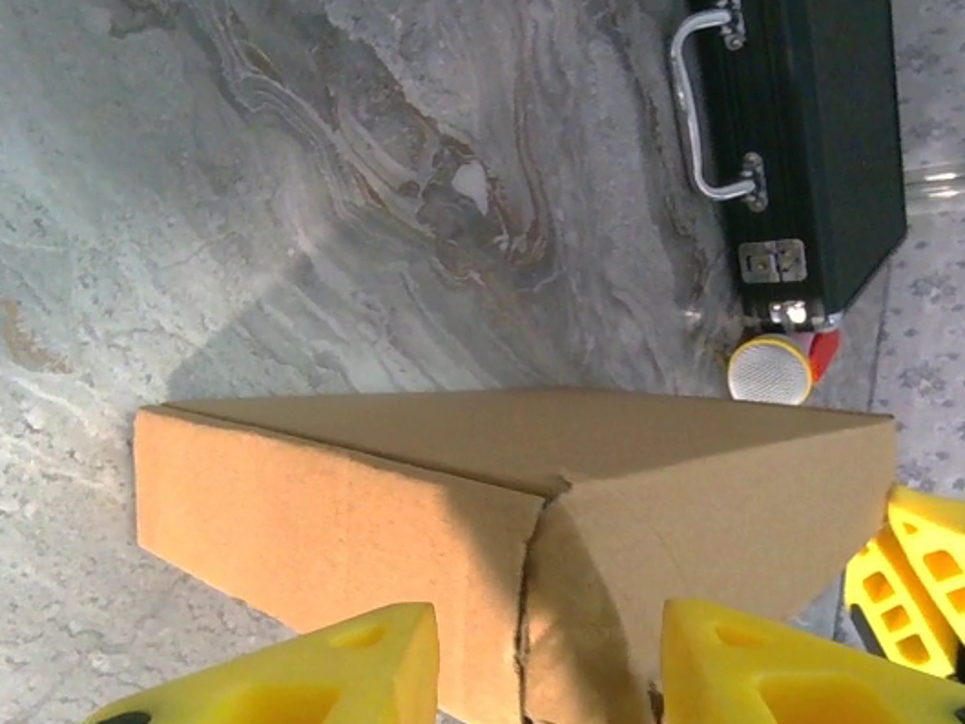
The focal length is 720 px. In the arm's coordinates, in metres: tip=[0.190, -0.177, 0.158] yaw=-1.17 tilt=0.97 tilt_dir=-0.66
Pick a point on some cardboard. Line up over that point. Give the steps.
Cardboard: at (546, 515)
Where the gripper would land: (96, 494)
Offset right in the picture ≈ 0.007 m
Offset up in the picture ≈ 0.014 m (measured in the arm's xy plane; from this camera angle, the point appears below the landing spot)
Picture right, in the arm's axes = (cos(yaw), sin(yaw)) = (cos(-1.17), sin(-1.17)) = (0.390, -0.921)
Picture up, in the arm's axes = (-sin(yaw), cos(yaw)) = (0.921, 0.390)
Move = offset right × picture right + offset up × picture up = 0.007 × (0.390, -0.921) + 0.014 × (0.921, 0.390) = (0.016, -0.001) m
Goal = tip + move = (0.190, -0.177) + (0.016, -0.001) = (0.206, -0.178) m
Distance to move = √(0.016² + (-0.001)²) = 0.016 m
Lined up already (within 0.02 m)? 0.016 < 0.02, so yes
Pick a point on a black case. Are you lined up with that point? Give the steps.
Black case: at (792, 88)
Where the gripper would land: (96, 494)
Offset right in the picture ≈ 0.336 m
Offset up in the picture ≈ 0.185 m
Picture right, in the arm's axes = (cos(yaw), sin(yaw)) = (cos(-1.17), sin(-1.17)) = (0.390, -0.921)
Picture up, in the arm's axes = (-sin(yaw), cos(yaw)) = (0.921, 0.390)
Move = offset right × picture right + offset up × picture up = 0.336 × (0.390, -0.921) + 0.185 × (0.921, 0.390) = (0.301, -0.237) m
Goal = tip + move = (0.190, -0.177) + (0.301, -0.237) = (0.491, -0.414) m
Distance to move = √(0.301² + (-0.237)²) = 0.383 m
Lined up (within 0.02 m)? 0.383 ≥ 0.02, so no
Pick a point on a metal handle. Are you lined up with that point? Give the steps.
Metal handle: at (715, 19)
Where the gripper would land: (96, 494)
Offset right in the picture ≈ 0.302 m
Offset up in the picture ≈ 0.221 m
Picture right, in the arm's axes = (cos(yaw), sin(yaw)) = (cos(-1.17), sin(-1.17)) = (0.390, -0.921)
Picture up, in the arm's axes = (-sin(yaw), cos(yaw)) = (0.921, 0.390)
Move = offset right × picture right + offset up × picture up = 0.302 × (0.390, -0.921) + 0.221 × (0.921, 0.390) = (0.321, -0.192) m
Goal = tip + move = (0.190, -0.177) + (0.321, -0.192) = (0.511, -0.369) m
Distance to move = √(0.321² + (-0.192)²) = 0.374 m
Lined up (within 0.02 m)? 0.374 ≥ 0.02, so no
